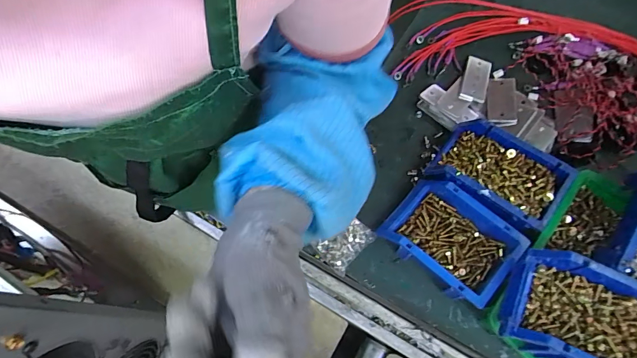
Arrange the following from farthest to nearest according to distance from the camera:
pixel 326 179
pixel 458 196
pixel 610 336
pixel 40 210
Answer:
pixel 40 210, pixel 458 196, pixel 610 336, pixel 326 179

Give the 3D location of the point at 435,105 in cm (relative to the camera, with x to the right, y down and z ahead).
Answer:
(18.5, -11.6, 59.0)

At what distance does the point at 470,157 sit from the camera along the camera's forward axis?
525 millimetres

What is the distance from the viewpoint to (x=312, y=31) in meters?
0.25

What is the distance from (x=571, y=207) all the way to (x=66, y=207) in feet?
2.46

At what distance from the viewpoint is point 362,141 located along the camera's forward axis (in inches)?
11.68

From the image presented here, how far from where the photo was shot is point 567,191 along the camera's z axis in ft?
1.60

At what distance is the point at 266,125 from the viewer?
0.28 m

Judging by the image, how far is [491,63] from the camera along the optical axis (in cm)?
63.1

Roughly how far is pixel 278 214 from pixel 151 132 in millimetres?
99

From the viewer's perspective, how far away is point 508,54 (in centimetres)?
64.3

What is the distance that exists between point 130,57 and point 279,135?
0.11 meters

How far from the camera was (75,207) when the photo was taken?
595mm

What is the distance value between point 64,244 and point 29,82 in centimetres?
47.5

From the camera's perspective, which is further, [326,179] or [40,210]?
[40,210]

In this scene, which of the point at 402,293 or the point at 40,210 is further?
the point at 40,210

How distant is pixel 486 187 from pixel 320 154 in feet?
1.01

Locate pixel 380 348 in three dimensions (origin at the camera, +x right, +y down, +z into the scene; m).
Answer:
(0.085, 0.233, 0.504)

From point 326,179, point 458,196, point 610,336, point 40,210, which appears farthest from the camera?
point 40,210

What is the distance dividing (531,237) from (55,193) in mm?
713

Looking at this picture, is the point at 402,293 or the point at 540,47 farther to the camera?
the point at 540,47

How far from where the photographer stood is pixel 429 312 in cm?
49.1

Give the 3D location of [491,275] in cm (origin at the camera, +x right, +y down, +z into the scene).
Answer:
(21.0, 11.8, 45.1)
